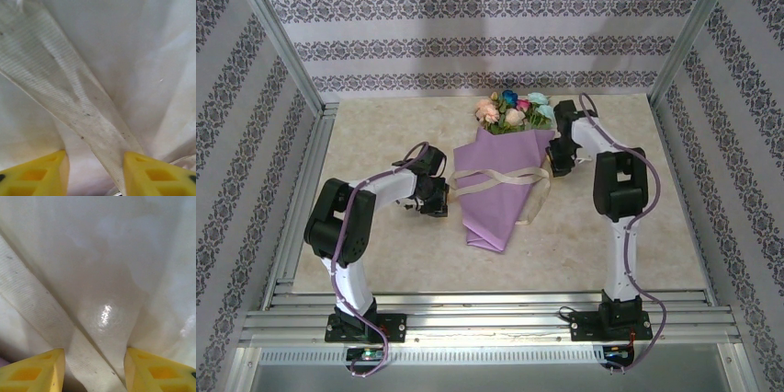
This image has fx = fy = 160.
end effector tip to the ribbon at <23, 298> distance:
5 centimeters.
